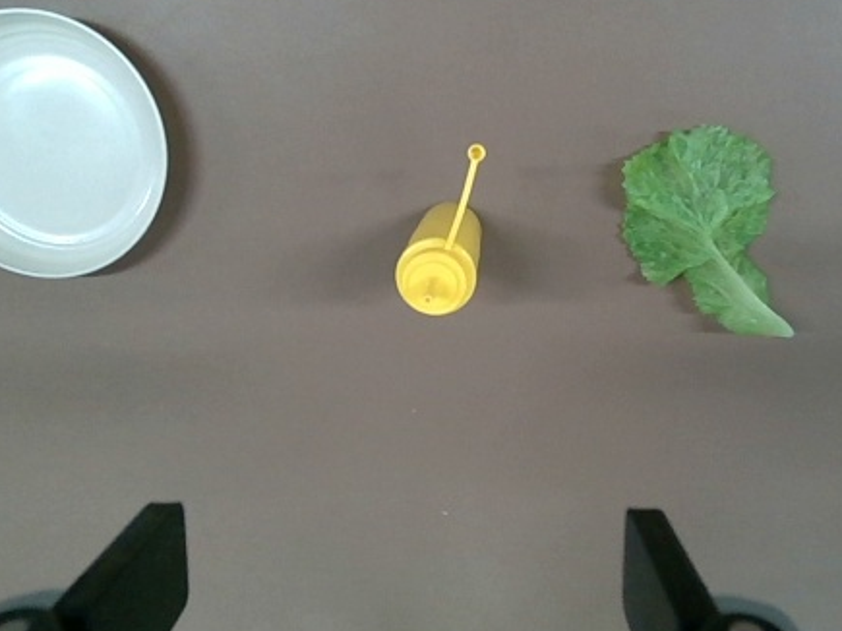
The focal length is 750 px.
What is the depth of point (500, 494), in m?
0.628
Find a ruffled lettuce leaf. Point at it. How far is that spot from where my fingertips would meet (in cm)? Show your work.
Where the fingertips would meet: at (412, 526), depth ≈ 16.4 cm
Ruffled lettuce leaf: at (701, 215), depth ≈ 54.3 cm
Forward = object depth - fingertip depth = 54.3 - 16.4 = 37.9 cm
Right of the fingertips ≈ 18.5 cm
Down from the fingertips ≈ -8.7 cm
Total distance = sqrt(forward^2 + right^2 + down^2) = sqrt(37.9^2 + 18.5^2 + (-8.7)^2) = 43.1 cm
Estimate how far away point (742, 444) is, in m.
0.609
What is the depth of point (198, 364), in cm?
61.1
